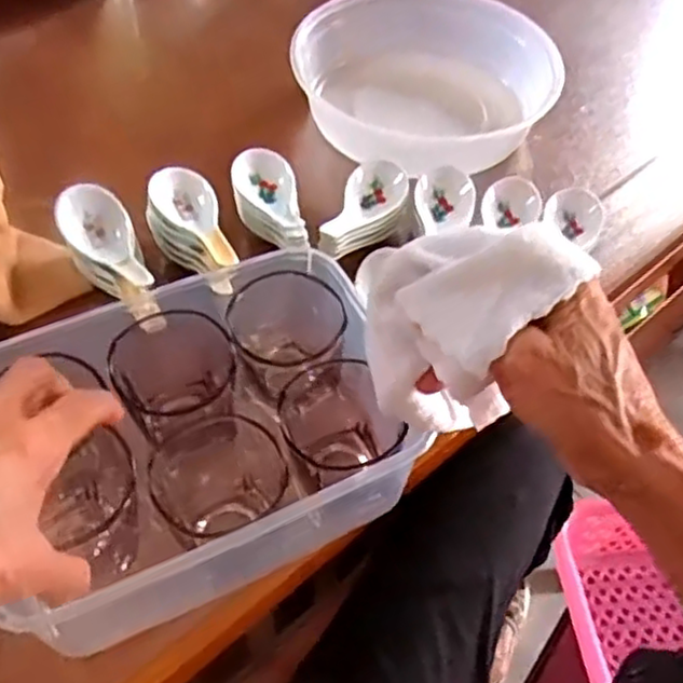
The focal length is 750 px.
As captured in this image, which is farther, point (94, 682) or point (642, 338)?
point (642, 338)

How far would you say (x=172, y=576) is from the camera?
17.12 inches

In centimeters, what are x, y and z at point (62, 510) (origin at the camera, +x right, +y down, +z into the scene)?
(-15.2, 9.2, 40.9)

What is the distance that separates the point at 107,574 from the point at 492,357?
267 millimetres

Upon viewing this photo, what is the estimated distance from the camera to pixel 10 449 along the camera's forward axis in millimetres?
282

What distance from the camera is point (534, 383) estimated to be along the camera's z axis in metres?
0.28

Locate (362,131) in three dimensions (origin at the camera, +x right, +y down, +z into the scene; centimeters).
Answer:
(1.8, -18.3, 65.3)

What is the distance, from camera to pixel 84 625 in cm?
41.3

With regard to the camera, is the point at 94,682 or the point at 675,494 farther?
the point at 94,682

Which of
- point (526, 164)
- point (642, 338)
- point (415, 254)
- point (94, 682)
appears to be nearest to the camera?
point (415, 254)

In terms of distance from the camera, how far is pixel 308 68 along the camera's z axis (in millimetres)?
664

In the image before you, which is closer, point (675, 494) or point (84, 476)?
point (675, 494)

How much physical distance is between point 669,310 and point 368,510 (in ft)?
3.01

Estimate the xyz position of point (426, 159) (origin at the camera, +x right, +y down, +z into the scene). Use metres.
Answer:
(0.074, -0.158, 0.649)

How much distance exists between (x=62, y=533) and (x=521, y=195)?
42.7 cm

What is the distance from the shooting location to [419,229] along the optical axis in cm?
59.0

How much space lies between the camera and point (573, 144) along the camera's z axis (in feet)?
2.27

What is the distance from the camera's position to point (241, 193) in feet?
1.93

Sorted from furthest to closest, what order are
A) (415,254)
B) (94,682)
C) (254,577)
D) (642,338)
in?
(642,338) → (254,577) → (94,682) → (415,254)

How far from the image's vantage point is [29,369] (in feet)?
1.07

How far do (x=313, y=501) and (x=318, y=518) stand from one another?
0.02 meters

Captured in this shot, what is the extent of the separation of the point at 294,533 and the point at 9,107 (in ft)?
1.75

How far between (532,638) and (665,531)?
639 mm
